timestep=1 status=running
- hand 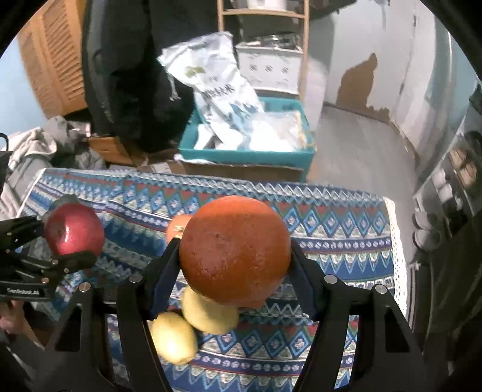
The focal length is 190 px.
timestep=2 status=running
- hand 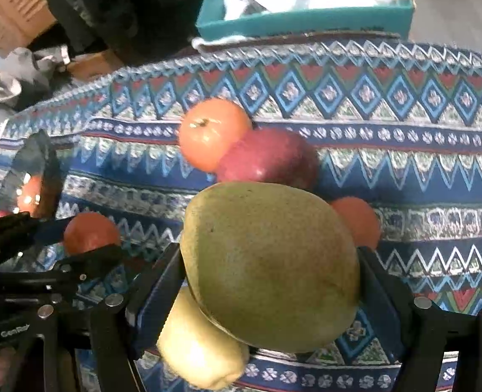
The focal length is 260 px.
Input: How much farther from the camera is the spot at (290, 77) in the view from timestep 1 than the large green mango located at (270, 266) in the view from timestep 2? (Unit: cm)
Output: 43.7 cm.
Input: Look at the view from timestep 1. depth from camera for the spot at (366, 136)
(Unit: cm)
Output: About 103.2 cm.
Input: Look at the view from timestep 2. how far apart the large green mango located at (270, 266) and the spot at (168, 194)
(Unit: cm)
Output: About 18.4 cm.
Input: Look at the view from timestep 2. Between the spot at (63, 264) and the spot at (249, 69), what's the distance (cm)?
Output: About 23.9 cm.
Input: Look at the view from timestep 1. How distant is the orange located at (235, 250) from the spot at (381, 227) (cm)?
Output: About 33.3 cm.
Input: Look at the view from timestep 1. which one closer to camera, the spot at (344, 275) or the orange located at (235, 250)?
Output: The orange located at (235, 250).
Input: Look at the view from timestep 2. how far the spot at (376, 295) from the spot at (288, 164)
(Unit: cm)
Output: About 10.1 cm.
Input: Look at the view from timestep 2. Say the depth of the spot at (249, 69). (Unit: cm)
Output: About 24.6 cm.
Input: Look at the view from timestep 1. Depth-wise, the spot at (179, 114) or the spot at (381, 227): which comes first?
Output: The spot at (381, 227).
